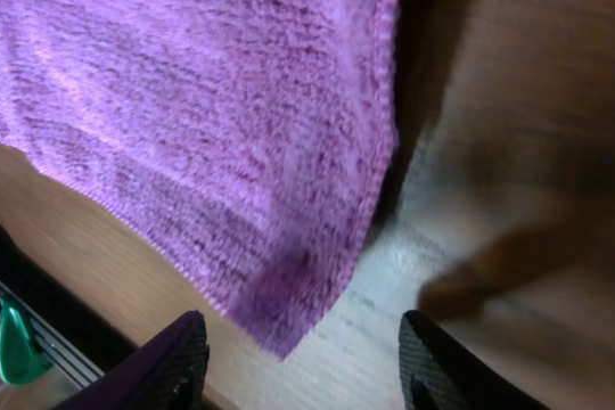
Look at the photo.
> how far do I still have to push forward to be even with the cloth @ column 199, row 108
30mm
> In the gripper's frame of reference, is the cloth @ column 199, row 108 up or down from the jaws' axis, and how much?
Up by 53mm
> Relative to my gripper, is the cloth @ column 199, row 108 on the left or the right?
Left
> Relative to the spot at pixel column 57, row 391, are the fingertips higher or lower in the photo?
Higher
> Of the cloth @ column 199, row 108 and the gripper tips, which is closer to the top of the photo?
The cloth @ column 199, row 108
